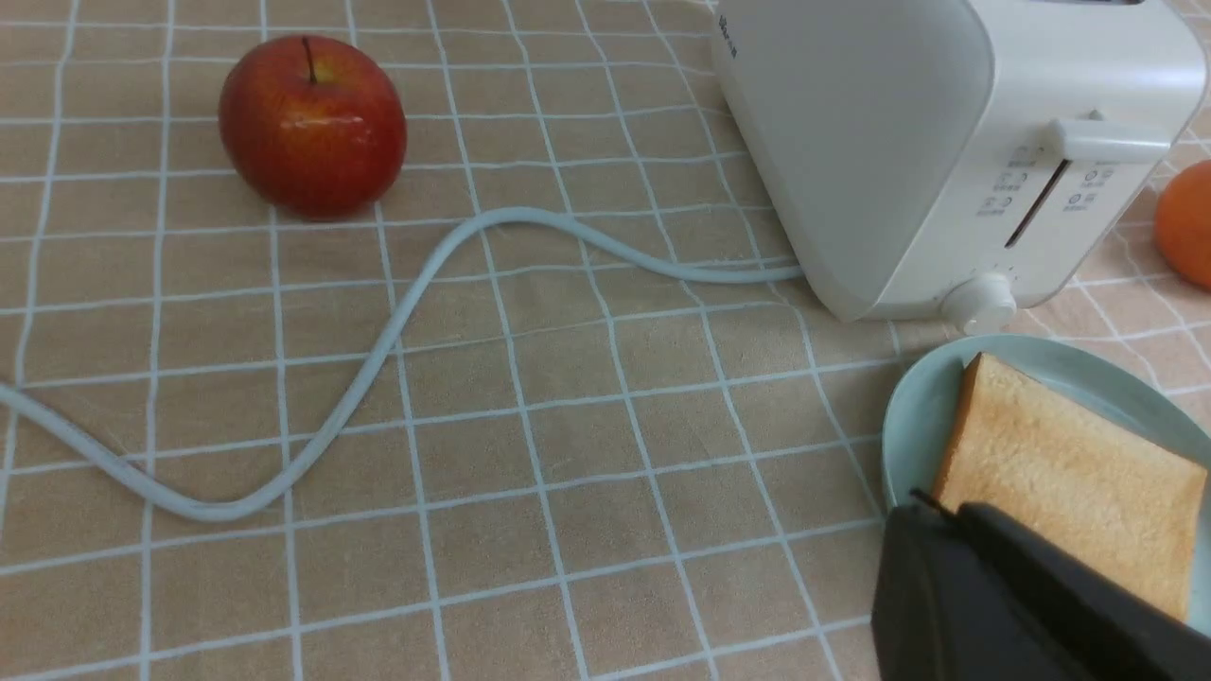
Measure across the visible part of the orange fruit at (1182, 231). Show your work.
Physical size ≈ 6.3 cm
Edges: (1182, 170), (1182, 277)
Size in the image = 277 - 170 = 107 px
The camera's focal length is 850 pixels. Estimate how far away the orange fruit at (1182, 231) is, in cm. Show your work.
Distance from the camera = focal length × physical size / size in the image = 850 × 6.3 / 107 = 50.0 cm
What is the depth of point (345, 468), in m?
0.343
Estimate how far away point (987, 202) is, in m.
0.357
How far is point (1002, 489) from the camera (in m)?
0.378
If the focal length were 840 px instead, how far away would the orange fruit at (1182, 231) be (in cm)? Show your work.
Distance from the camera = focal length × physical size / size in the image = 840 × 6.3 / 107 = 49.5 cm
